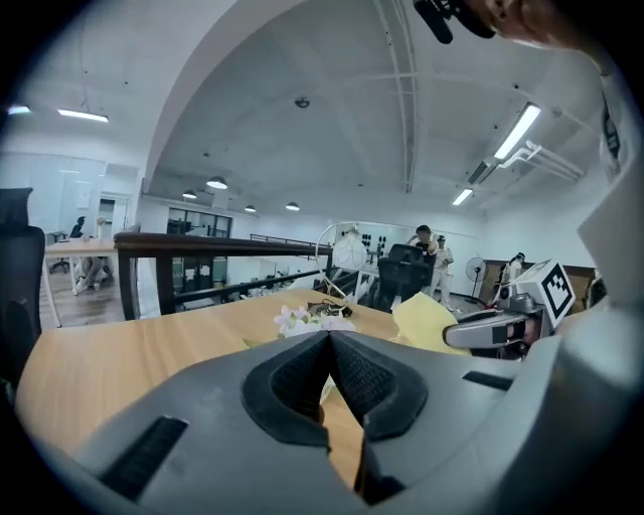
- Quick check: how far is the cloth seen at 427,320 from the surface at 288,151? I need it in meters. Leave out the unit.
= 4.8
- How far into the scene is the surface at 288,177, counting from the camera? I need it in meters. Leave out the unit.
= 5.4
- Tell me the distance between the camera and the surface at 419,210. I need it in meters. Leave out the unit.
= 4.7
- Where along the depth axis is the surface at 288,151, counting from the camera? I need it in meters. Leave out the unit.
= 3.7
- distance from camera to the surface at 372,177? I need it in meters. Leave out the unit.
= 4.6
